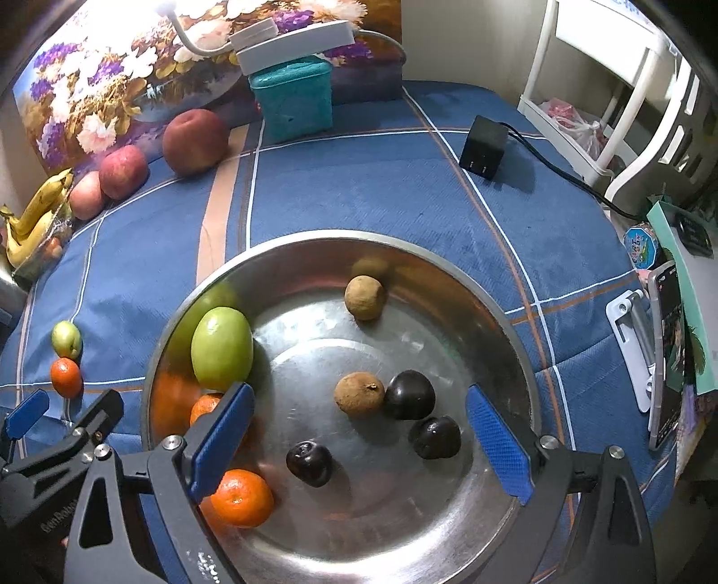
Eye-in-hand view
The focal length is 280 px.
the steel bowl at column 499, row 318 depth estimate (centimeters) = 14
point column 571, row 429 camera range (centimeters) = 14
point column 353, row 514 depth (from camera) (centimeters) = 13
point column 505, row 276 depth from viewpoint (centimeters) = 18
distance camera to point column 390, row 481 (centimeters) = 14
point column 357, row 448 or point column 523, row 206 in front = point column 357, row 448
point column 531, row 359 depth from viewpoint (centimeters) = 16
